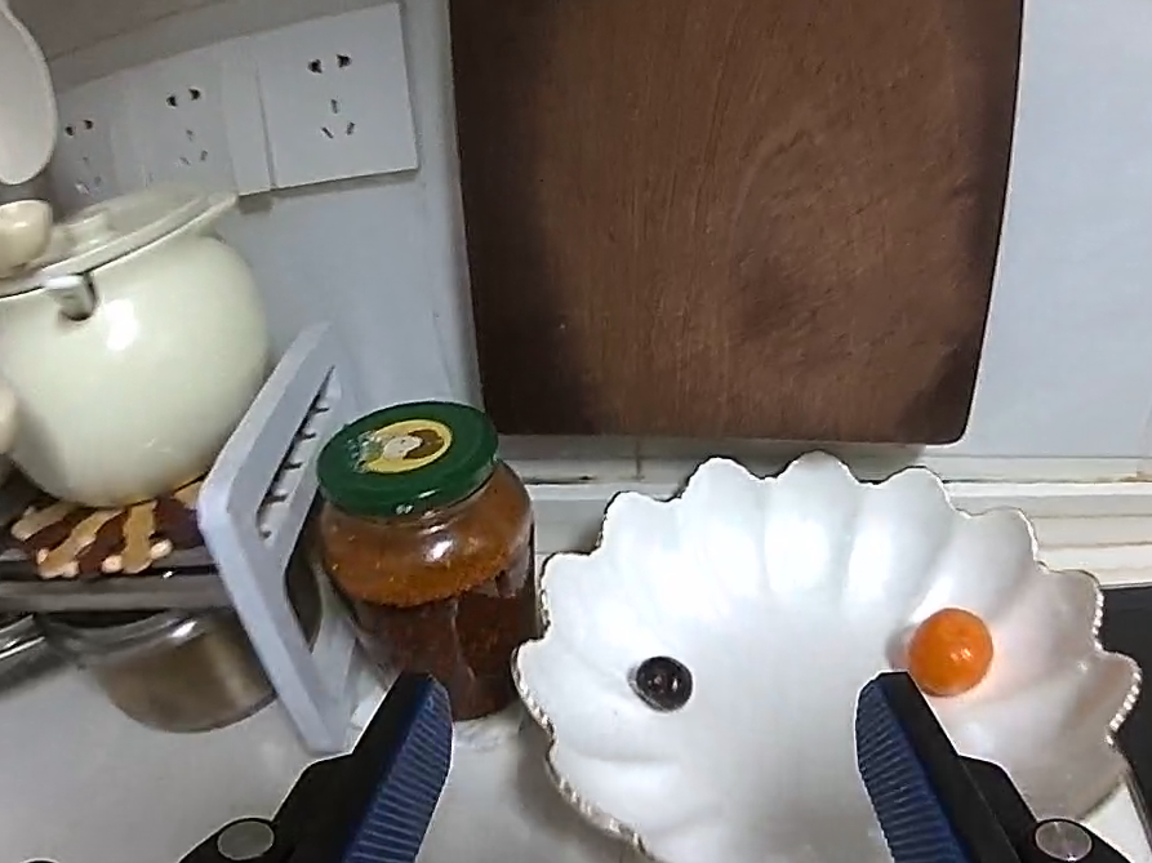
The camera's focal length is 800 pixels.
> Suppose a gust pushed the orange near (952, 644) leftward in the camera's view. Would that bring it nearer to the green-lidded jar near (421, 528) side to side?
yes
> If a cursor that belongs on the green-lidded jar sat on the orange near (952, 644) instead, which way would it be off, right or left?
right
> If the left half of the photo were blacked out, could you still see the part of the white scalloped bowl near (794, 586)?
yes
